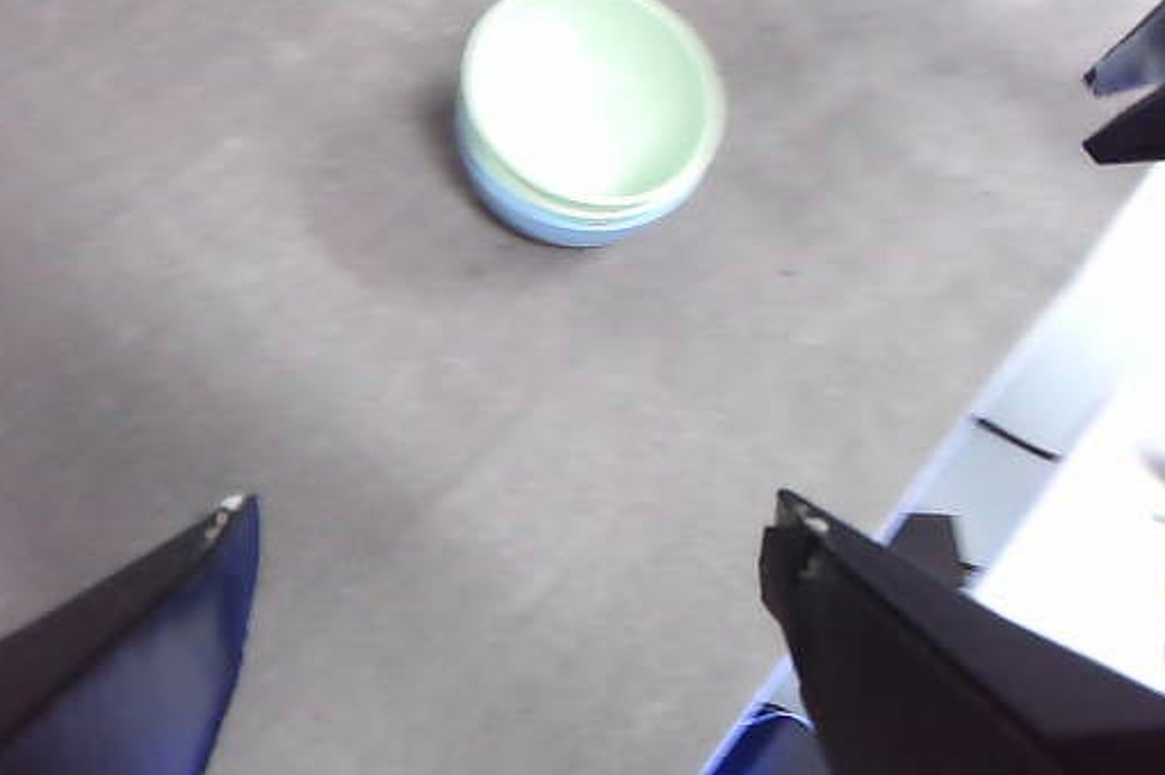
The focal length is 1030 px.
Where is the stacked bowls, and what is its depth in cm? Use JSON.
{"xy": [589, 112], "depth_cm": 62.5}
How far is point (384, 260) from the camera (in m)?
0.58
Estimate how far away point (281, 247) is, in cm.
57.9
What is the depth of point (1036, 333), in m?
0.62
